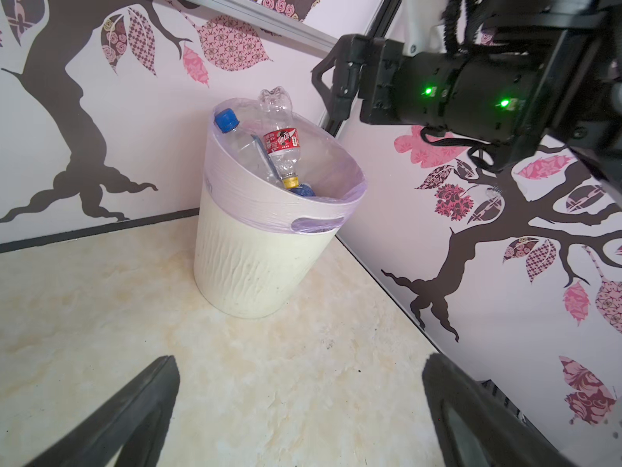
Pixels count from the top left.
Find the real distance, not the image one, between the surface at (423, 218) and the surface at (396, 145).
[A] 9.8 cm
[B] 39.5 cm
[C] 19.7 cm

C

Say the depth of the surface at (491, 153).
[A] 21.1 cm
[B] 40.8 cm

A

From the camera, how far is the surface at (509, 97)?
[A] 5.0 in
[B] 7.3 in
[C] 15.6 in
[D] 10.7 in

B

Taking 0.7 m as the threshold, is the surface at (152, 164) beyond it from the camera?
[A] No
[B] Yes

A

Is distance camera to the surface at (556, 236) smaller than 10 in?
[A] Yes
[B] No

B

